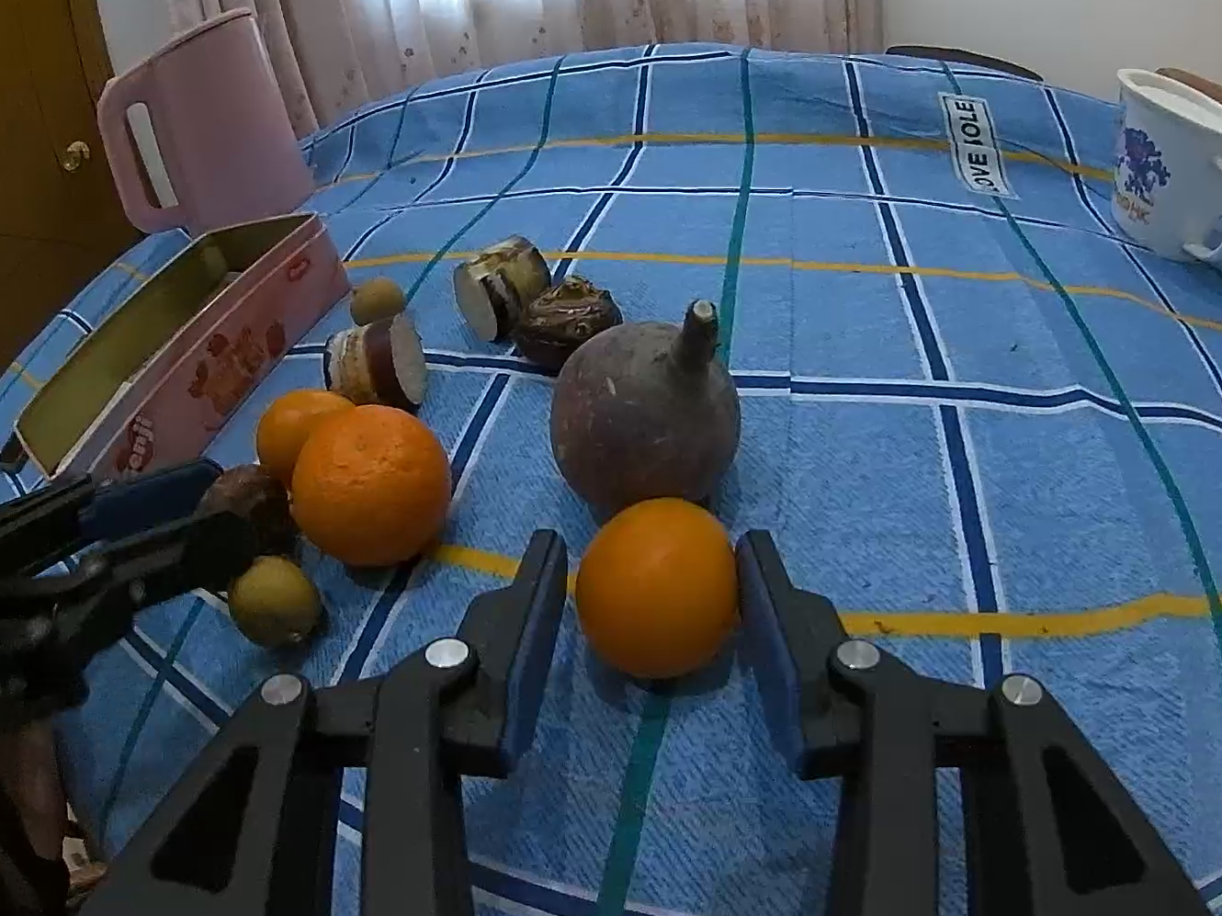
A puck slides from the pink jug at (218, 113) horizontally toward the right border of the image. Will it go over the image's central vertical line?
yes

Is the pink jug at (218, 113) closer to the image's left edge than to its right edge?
yes

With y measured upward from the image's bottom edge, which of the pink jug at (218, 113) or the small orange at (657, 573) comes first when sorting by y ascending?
the small orange

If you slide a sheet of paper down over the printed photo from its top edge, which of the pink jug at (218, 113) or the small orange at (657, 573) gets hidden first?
the pink jug

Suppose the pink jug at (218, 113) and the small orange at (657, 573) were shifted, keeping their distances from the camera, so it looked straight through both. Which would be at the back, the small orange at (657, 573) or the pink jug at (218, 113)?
the pink jug

